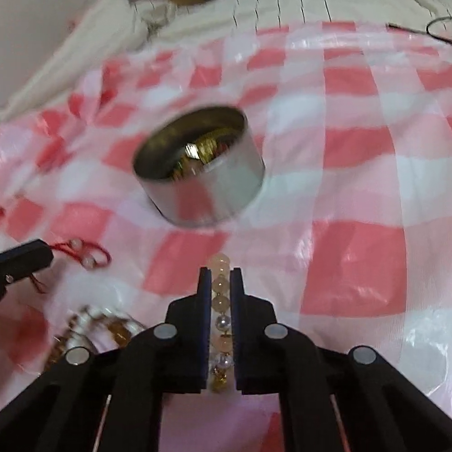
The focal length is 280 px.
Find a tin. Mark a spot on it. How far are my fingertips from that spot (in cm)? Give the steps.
Where the fingertips would meet: pixel (223, 286), depth: about 12.9 cm
Tin: pixel (201, 177), depth: about 18.0 cm
Ahead = object depth - fingertip depth = 18.0 - 12.9 = 5.1 cm
Right of the fingertips: about -1.4 cm
Down from the fingertips: about -5.7 cm
Total distance = sqrt(ahead^2 + right^2 + down^2) = sqrt(5.1^2 + (-1.4)^2 + (-5.7)^2) = 7.8 cm
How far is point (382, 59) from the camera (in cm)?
26.1
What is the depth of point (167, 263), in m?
0.20
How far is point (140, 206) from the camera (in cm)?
24.3
